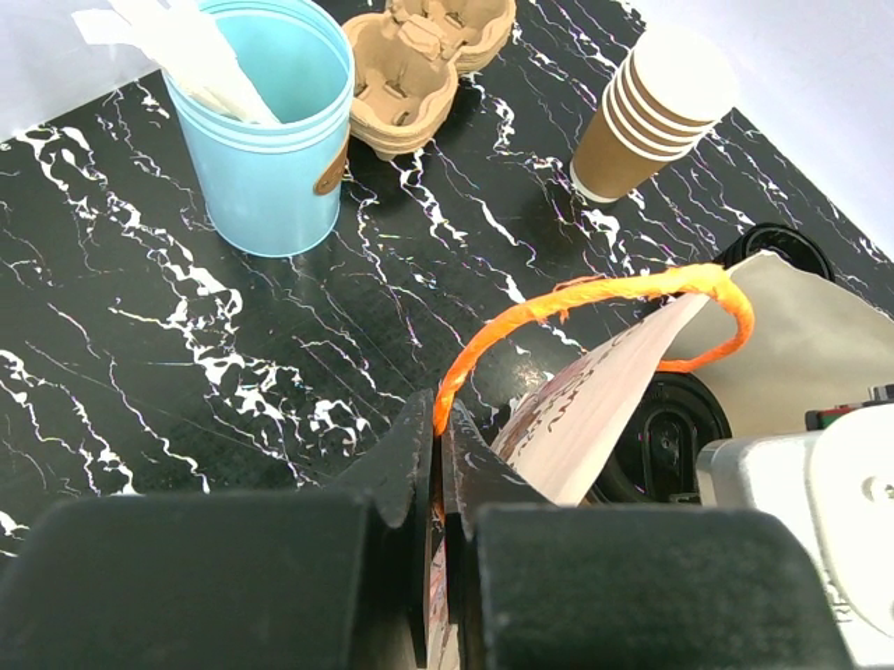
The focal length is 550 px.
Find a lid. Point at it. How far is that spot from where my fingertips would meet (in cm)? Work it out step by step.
Where the fingertips would meet: at (441, 410), depth: about 14.9 cm
Lid: at (680, 69), depth: about 41.1 cm
Ahead = object depth - fingertip depth = 41.1 - 14.9 = 26.2 cm
Right of the fingertips: about 17.9 cm
Down from the fingertips: about -22.6 cm
Total distance = sqrt(ahead^2 + right^2 + down^2) = sqrt(26.2^2 + 17.9^2 + (-22.6)^2) = 39.0 cm
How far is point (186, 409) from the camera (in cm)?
38.4
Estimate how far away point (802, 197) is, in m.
0.607
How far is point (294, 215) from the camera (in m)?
0.386
